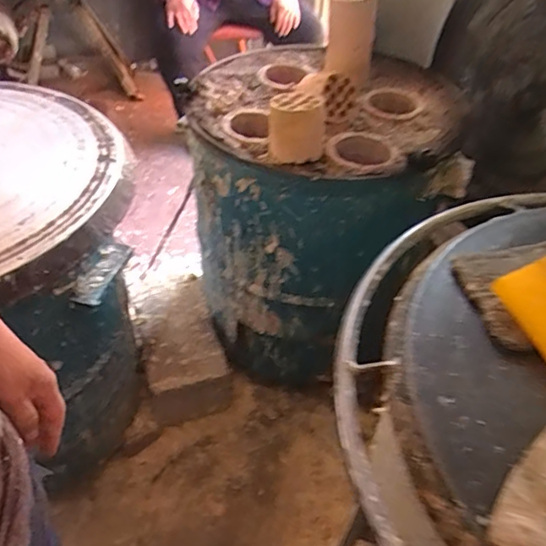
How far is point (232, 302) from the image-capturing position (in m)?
1.241

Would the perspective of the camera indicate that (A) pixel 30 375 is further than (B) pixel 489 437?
No

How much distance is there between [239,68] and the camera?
1.246 meters

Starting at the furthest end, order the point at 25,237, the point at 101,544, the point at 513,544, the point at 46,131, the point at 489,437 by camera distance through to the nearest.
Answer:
the point at 101,544
the point at 46,131
the point at 25,237
the point at 489,437
the point at 513,544

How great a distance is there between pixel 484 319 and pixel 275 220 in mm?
491

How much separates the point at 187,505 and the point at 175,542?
8.0 cm

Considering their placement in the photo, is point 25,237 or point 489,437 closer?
point 489,437

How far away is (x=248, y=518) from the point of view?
1.155 m

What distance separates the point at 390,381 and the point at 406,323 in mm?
79

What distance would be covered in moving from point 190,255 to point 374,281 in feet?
3.867

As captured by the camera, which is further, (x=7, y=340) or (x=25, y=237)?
(x=25, y=237)

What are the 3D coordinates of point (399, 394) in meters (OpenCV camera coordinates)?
(0.128, 0.124, 0.529)

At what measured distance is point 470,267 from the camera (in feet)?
2.072

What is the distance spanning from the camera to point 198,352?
1256 millimetres

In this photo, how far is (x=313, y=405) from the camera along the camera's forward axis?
53.54 inches

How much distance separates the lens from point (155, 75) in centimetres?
247.9

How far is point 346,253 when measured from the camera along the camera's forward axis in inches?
39.47

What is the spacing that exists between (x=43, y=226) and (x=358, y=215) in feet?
1.736

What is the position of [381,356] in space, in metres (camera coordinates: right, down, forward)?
(0.120, 0.094, 0.580)

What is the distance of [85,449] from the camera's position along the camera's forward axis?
1080 millimetres

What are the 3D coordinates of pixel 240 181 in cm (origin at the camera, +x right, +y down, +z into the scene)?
(-6.2, -16.8, 97.1)

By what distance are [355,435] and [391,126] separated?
779 millimetres

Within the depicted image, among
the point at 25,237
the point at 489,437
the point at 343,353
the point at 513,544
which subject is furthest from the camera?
the point at 25,237
